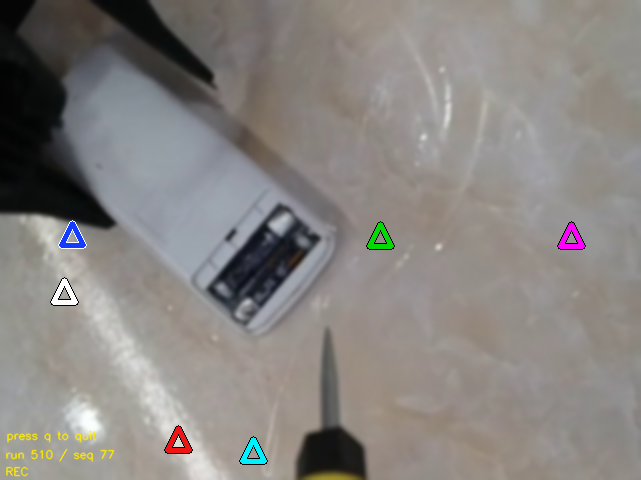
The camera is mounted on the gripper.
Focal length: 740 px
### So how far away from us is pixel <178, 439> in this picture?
29.9 centimetres.

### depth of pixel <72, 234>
31.1 centimetres.

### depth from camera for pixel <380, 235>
29.2 centimetres.

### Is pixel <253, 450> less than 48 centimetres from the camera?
Yep.

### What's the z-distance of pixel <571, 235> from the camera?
28.1 centimetres.

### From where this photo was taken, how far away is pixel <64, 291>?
31.0 centimetres.

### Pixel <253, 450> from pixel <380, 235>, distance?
10.0 centimetres.

